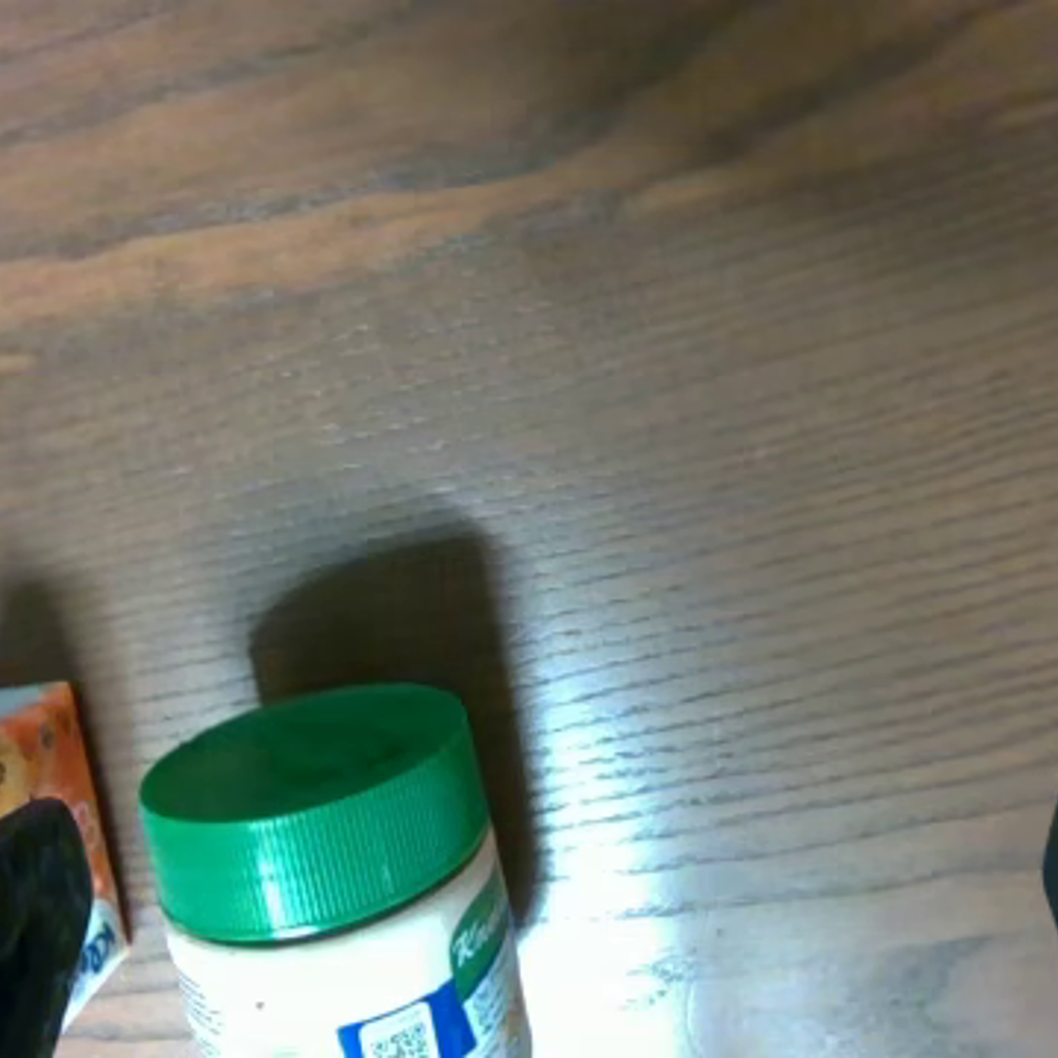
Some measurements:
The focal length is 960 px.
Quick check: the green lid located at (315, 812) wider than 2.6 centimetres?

Yes.

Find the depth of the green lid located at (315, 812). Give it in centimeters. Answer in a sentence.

It's roughly 16.2 centimetres from the lens.

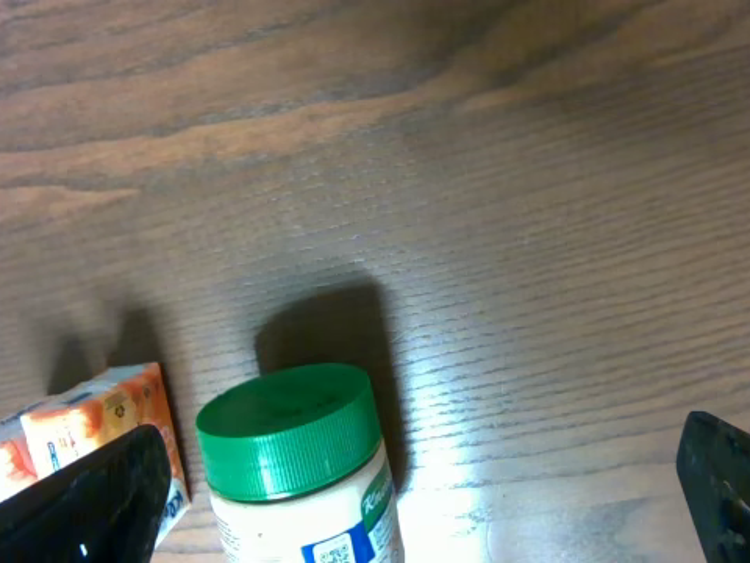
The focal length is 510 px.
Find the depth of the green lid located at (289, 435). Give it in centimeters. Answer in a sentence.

It's roughly 16.1 centimetres from the lens.

